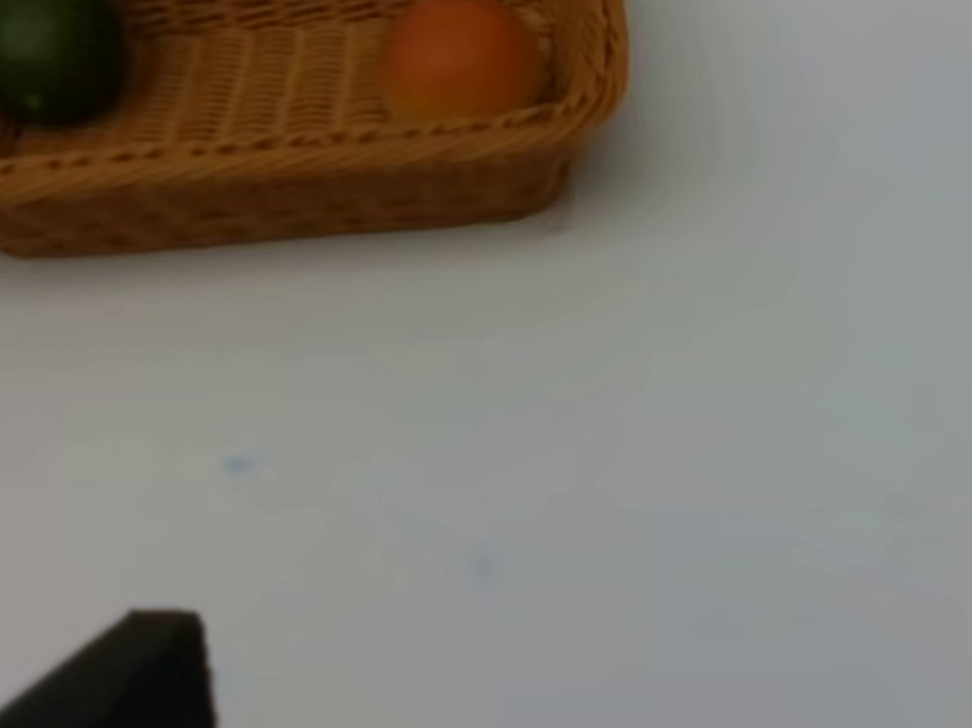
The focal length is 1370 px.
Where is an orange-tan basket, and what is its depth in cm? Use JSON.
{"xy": [261, 185], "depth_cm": 50.5}
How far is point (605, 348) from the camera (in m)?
0.505
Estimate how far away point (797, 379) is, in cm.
48.9
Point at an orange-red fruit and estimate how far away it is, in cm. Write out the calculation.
Position in the image: (462, 53)
Endpoints: (381, 60), (538, 50)
Apparent size = sqrt((538 - 381)^2 + (60 - 50)^2) = 157 px
Actual size ≈ 6.3 cm
Depth = focal length * actual size / apparent size = 1370 * 6.3 / 157 = 55.0 cm
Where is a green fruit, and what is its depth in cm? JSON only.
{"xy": [49, 42], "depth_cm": 56.7}
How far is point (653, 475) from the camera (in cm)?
46.5
